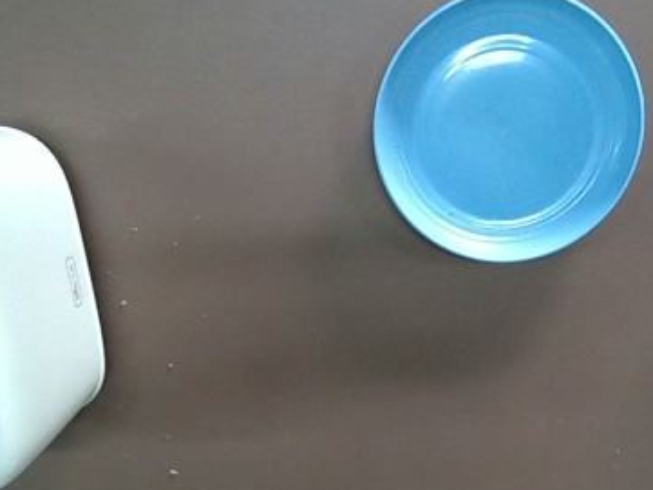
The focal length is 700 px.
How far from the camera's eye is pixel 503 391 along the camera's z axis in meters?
0.58

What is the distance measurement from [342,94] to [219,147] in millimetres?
102

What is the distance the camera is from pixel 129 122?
0.55 metres

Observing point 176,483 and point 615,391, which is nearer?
point 615,391

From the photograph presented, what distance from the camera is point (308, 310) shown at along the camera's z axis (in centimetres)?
57.3

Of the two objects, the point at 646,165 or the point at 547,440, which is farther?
the point at 547,440

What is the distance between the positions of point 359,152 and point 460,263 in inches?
4.70

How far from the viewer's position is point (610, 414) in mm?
583

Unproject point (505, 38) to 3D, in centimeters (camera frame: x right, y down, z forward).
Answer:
(13.1, -15.0, 51.3)

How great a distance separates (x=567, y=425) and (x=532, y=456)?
41mm

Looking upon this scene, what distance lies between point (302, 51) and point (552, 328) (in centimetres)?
29.6

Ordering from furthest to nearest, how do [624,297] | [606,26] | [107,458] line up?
[107,458], [624,297], [606,26]

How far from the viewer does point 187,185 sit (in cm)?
55.5

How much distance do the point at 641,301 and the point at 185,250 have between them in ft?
1.22

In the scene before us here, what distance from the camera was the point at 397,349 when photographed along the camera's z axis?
57.8 cm

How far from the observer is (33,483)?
62.1 cm

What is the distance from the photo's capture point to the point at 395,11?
20.46 inches

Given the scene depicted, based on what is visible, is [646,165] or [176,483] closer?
[646,165]

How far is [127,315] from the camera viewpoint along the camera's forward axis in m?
0.58

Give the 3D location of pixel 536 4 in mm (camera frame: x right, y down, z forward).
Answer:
(149, -170, 498)

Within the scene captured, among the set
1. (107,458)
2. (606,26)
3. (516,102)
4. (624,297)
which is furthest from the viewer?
(107,458)

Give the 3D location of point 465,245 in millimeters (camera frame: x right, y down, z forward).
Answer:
(107, 0, 535)

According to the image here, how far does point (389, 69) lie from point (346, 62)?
4.0 centimetres
